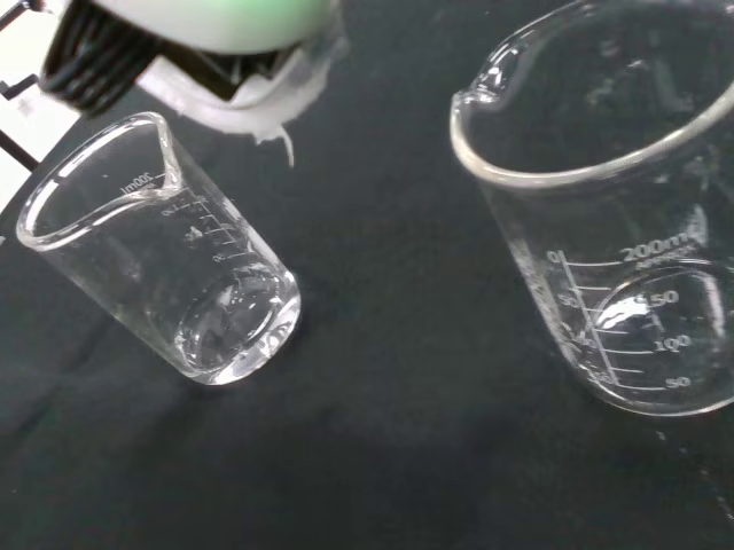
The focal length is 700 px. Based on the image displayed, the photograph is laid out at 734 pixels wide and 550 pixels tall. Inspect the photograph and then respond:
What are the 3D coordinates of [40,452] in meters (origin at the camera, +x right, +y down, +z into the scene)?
(-0.153, 0.082, 0.328)

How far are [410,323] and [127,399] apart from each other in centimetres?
14.2

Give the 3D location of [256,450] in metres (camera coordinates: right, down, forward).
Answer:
(-0.043, 0.066, 0.266)

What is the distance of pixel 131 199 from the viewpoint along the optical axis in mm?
240

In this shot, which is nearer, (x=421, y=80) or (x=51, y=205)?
(x=51, y=205)

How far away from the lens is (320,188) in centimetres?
36.7

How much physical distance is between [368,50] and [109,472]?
0.291 metres

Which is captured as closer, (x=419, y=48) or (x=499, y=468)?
(x=499, y=468)

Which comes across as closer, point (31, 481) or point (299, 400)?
point (299, 400)

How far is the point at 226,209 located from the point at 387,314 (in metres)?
0.077

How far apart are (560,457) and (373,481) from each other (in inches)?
2.44

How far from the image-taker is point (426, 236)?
0.992ft

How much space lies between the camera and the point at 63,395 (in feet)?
1.146

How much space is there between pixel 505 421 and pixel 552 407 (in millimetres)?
15

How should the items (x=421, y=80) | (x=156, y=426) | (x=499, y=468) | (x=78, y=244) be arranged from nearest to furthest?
(x=499, y=468) < (x=78, y=244) < (x=156, y=426) < (x=421, y=80)

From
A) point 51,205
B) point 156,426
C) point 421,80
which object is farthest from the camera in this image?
point 421,80

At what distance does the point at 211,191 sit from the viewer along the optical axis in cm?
26.9

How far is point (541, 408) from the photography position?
22.1cm

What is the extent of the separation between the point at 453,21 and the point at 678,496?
1.033ft

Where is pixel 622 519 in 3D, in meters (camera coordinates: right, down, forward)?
(0.067, 0.065, 0.189)

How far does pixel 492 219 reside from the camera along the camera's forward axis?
0.290 metres

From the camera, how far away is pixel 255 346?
0.292 metres

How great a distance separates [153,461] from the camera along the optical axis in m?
0.288
